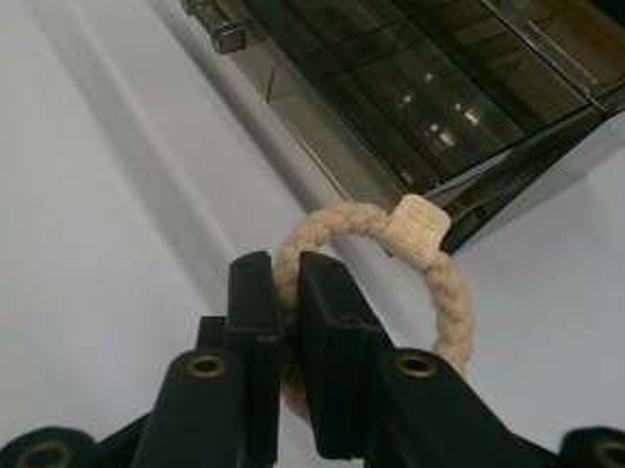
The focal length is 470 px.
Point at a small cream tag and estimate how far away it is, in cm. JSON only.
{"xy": [419, 224], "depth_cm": 9.2}
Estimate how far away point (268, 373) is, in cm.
7.4
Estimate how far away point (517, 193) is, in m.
0.200
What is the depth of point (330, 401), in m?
0.075
